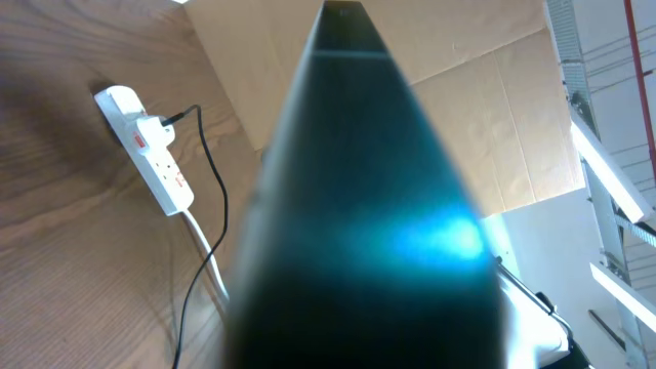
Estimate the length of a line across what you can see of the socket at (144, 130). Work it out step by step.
Physical size: about 20.4 cm
Opposite edges: (116, 85), (190, 204)
Apparent size = sqrt((190 - 116)^2 + (204 - 85)^2) = 140 px
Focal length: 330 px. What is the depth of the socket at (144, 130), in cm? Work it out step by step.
Depth = focal length * physical size / apparent size = 330 * 20.4 / 140 = 48.1 cm
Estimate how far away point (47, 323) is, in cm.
31.9
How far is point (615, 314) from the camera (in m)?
3.52
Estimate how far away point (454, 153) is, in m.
0.85
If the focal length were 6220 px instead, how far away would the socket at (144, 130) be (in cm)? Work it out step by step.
Depth = focal length * physical size / apparent size = 6220 * 20.4 / 140 = 906.3 cm
